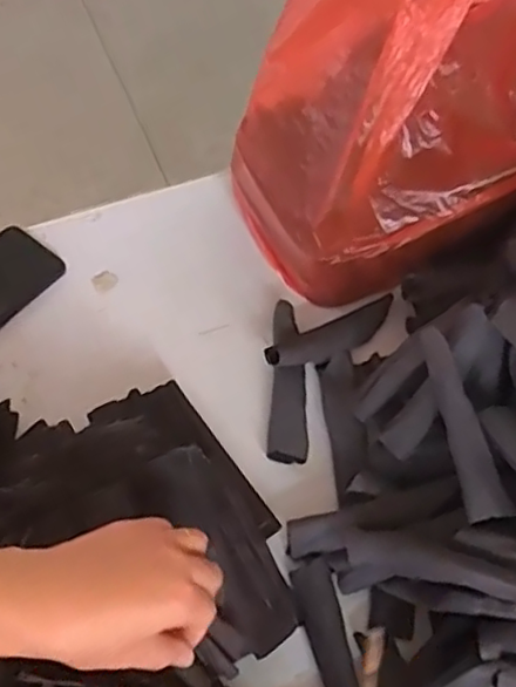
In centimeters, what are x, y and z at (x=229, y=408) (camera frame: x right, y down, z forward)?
(-2.5, 5.7, 64.1)

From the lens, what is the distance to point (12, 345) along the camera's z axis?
0.687 m

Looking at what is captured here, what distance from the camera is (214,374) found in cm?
65.9

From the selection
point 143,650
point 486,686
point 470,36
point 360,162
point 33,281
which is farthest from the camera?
point 33,281

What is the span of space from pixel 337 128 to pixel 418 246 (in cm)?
13.3

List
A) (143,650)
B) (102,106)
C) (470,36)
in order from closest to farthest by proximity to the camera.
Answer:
(143,650) → (470,36) → (102,106)

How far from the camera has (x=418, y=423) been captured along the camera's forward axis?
584 millimetres

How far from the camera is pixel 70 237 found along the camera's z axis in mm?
746

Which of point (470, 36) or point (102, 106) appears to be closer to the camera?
point (470, 36)

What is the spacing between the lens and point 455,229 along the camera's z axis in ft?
2.166

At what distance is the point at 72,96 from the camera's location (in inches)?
88.37

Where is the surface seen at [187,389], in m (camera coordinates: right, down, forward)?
(-0.063, 0.041, 0.654)

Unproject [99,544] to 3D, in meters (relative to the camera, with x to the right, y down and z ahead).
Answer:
(-0.093, 0.118, 0.437)

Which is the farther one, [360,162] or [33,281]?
[33,281]

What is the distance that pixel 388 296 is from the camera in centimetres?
71.4

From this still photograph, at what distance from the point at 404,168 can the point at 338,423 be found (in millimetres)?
239

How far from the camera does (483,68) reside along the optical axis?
2.090 ft

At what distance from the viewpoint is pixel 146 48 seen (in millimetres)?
2237

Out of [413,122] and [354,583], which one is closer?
[354,583]

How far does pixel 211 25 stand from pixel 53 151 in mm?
622

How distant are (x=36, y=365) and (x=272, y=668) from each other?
0.331 meters

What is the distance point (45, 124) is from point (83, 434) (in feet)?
6.121

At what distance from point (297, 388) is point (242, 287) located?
125 mm
